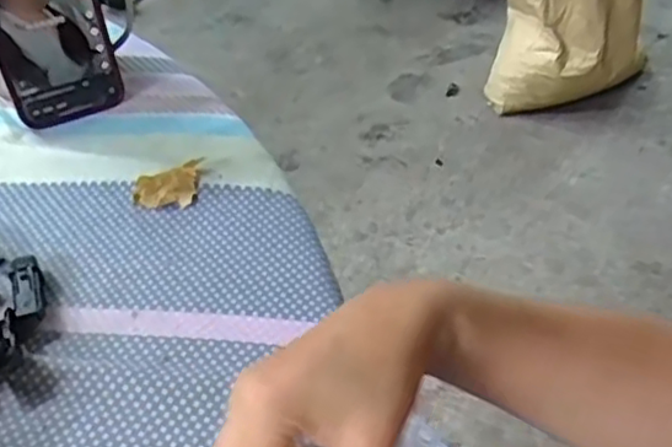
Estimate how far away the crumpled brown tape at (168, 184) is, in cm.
46.8
